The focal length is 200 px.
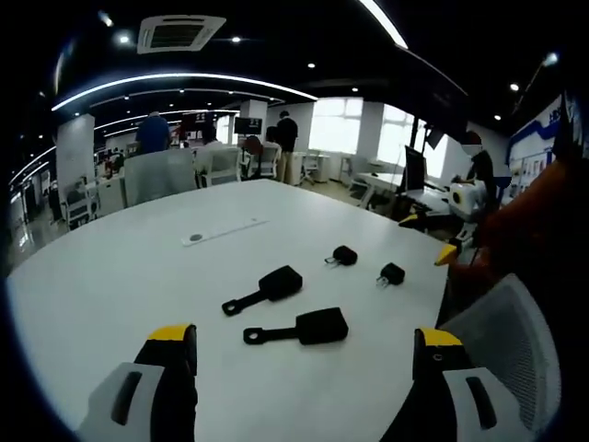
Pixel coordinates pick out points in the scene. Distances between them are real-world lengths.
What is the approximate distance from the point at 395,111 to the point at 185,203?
4.736 metres

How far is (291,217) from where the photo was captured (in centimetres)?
67.5

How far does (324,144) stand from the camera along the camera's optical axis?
5093 mm

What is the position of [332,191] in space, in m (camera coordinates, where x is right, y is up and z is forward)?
(0.623, 0.961, 4.068)

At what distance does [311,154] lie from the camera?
4494 mm

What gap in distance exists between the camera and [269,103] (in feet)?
17.947

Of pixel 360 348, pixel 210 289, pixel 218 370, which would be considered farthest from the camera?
pixel 210 289

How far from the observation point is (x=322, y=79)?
141.39 inches

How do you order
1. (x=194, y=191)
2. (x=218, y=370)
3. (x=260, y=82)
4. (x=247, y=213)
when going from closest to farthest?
(x=218, y=370), (x=247, y=213), (x=194, y=191), (x=260, y=82)

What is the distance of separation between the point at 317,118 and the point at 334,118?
0.588 m

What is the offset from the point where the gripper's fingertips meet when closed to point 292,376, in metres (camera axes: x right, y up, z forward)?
(-0.019, -0.127, 0.094)

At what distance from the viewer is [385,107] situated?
3.636 metres

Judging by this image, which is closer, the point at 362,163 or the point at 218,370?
the point at 218,370

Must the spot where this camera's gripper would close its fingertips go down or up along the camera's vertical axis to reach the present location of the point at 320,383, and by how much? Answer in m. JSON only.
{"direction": "down", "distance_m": 0.134}

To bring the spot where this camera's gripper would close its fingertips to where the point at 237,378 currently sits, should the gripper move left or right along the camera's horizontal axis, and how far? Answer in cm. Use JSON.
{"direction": "left", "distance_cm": 8.9}

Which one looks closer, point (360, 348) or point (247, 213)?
point (360, 348)

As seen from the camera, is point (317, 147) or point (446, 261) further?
point (317, 147)

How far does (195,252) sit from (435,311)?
570 millimetres

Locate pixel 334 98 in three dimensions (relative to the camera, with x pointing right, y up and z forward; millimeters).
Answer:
(871, 3862, 4462)

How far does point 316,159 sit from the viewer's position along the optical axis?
4527 mm

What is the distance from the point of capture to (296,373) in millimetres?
213

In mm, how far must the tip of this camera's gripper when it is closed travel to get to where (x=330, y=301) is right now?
241

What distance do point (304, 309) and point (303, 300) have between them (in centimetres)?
2.3

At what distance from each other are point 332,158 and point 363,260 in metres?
4.869

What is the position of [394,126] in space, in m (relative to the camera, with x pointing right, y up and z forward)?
(2.103, 2.536, 3.650)

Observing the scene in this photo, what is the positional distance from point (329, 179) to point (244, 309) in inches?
197.49

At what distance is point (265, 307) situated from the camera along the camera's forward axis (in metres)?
0.316
